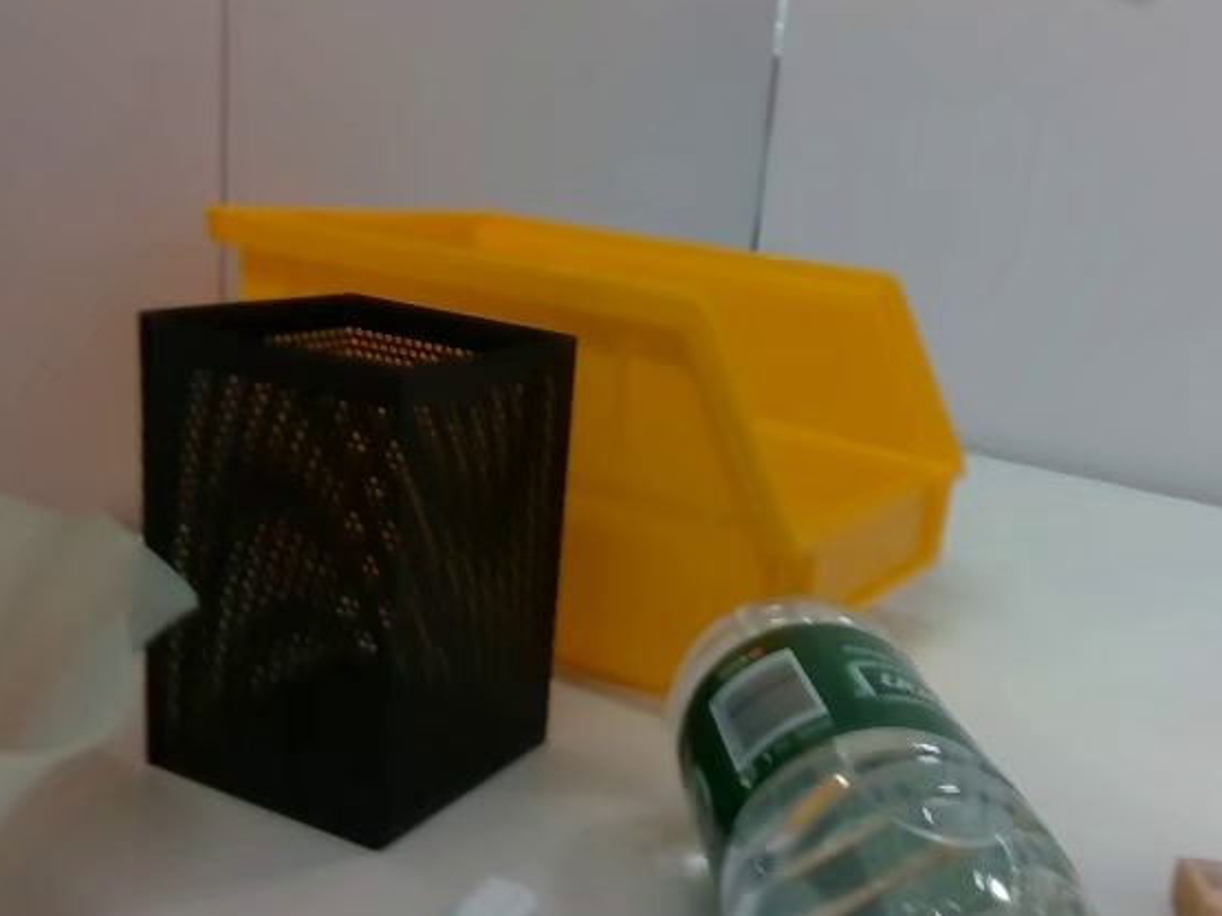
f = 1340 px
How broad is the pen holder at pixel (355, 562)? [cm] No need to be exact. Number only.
9
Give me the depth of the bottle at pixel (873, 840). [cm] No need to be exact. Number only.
22
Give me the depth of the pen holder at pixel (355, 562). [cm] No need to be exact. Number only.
29
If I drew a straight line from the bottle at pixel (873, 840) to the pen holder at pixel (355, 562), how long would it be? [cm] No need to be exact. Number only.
13
